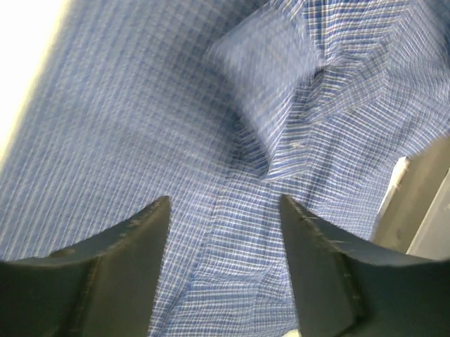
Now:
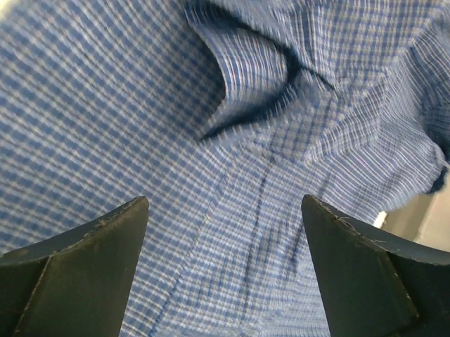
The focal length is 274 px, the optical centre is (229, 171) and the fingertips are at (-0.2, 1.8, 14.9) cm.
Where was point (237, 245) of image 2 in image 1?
[252, 205]
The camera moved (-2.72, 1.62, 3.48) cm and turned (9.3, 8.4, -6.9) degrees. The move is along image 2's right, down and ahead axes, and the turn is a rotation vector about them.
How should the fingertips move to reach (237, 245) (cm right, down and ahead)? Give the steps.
In image 1: (252, 205)
Lens distortion: small
Corrected for the turn = (252, 205) rotated by (-9.3, -8.4, 6.9) degrees = (205, 252)
Shift in x = 205 - 237 = -32 px
Pixels from centre = 205 - 229 = -24 px
Depth = (focal length * move right - pixels from centre * move ahead) / shift = (274 * (-2.72) - (-24) * 3.48) / (-32) = (-745.28 - (-83.52)) / (-32) = -661.76 / (-32) = 20.7 cm
Right of the camera = (x - centre x) * depth / focal length = (237 - 229) * 20.7 / 274 = 0.6 cm
Down from the camera = (y - centre y) * depth / focal length = (245 - 171) * 20.7 / 274 = 5.6 cm
From the fingertips = (right, down, depth) - fingertips = (0.6, 5.6, 20.7) - (-0.2, 1.8, 14.9) = (0.8, 3.8, 5.8) cm
Between the fingers? no
